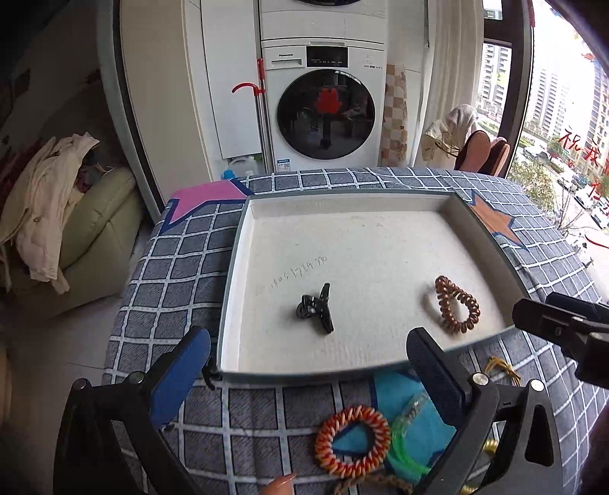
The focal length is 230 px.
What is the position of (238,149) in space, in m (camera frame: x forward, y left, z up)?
(1.095, 0.360, 0.580)

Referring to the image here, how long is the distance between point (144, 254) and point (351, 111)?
112.5 centimetres

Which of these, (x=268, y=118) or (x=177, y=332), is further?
(x=268, y=118)

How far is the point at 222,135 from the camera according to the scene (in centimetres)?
102.0

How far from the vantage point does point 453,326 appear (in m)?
0.175

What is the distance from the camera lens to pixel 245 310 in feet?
0.676

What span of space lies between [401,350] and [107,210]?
2.973 feet

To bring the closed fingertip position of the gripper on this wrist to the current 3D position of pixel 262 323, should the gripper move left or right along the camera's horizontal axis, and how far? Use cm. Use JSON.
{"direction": "left", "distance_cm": 3.8}

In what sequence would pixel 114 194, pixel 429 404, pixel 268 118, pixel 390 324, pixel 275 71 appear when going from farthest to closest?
pixel 268 118
pixel 275 71
pixel 114 194
pixel 390 324
pixel 429 404

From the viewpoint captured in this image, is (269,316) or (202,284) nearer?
(269,316)

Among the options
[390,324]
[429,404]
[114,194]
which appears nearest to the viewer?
[429,404]

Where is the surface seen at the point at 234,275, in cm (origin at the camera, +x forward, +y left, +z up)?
(20.3, 6.5, -1.3)

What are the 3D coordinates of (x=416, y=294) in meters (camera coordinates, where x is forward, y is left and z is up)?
(0.209, -0.106, -0.033)

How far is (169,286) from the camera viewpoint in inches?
9.15

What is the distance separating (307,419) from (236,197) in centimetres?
31.3

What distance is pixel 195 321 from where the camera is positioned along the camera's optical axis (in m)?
0.200

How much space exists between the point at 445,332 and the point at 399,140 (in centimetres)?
133.4

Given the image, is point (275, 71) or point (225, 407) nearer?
point (225, 407)

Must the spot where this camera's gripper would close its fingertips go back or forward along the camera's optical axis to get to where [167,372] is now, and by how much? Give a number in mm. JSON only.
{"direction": "back", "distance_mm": 63}

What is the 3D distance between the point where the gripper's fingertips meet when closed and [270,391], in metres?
0.075

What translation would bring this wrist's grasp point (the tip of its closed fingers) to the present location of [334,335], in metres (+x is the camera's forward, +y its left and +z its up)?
(0.056, -0.023, -0.027)

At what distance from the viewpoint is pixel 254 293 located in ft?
0.718

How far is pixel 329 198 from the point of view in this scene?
284 millimetres

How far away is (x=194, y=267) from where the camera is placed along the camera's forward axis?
0.816 feet

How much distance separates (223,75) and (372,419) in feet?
4.095

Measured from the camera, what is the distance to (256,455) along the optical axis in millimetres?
121

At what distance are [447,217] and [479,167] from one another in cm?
65.8
